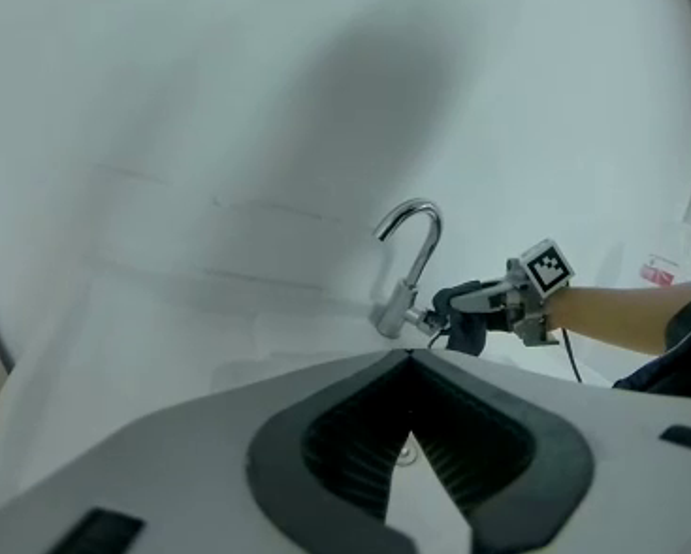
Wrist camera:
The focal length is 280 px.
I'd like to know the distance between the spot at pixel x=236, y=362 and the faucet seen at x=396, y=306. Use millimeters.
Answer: Roughly 281 millimeters in a straight line.
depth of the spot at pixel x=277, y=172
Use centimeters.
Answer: It's about 40.4 centimeters away.
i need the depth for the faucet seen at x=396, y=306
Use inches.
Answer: 20.8 inches.
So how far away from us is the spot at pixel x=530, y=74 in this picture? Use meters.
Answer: About 0.404 meters.
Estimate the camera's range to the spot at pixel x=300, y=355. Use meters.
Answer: Looks like 0.462 meters.
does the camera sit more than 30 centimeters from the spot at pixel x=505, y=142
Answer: yes
